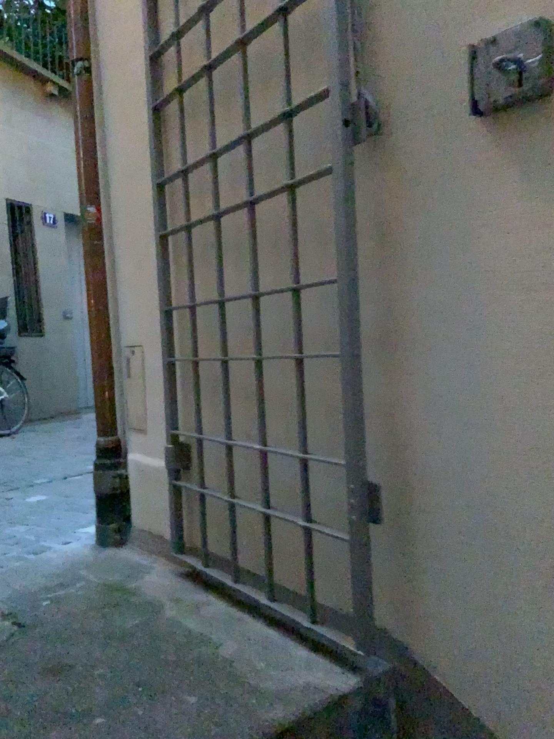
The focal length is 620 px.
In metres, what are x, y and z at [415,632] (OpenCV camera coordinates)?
(0.28, 0.53, 1.22)

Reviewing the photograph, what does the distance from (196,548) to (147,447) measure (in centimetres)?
38

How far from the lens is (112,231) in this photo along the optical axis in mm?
2223

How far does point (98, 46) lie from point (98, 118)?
0.24 meters

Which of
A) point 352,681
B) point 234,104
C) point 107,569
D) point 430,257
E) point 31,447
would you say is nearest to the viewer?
point 430,257

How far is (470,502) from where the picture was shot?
1.10 m

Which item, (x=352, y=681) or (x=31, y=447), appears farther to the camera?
(x=31, y=447)

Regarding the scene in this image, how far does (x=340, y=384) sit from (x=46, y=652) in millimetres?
894

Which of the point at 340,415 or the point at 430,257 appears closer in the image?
the point at 430,257

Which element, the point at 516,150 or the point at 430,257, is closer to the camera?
the point at 516,150

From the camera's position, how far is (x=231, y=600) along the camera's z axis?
5.24 ft

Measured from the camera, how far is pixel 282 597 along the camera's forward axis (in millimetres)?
1519

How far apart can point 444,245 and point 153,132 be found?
1116 mm

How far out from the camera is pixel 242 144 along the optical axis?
1548 mm

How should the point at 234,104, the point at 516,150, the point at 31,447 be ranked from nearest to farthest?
the point at 516,150 < the point at 234,104 < the point at 31,447

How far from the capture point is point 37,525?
2.45m

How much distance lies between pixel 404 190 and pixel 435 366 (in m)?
0.34

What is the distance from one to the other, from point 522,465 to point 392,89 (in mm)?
728

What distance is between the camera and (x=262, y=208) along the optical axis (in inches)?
58.0

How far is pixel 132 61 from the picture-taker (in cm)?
199

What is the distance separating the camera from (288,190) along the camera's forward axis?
1.40 m

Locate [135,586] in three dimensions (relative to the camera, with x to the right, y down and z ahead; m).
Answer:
(-0.40, 0.63, 1.74)

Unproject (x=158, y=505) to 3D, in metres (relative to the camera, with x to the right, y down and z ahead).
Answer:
(-0.38, 0.47, 2.00)
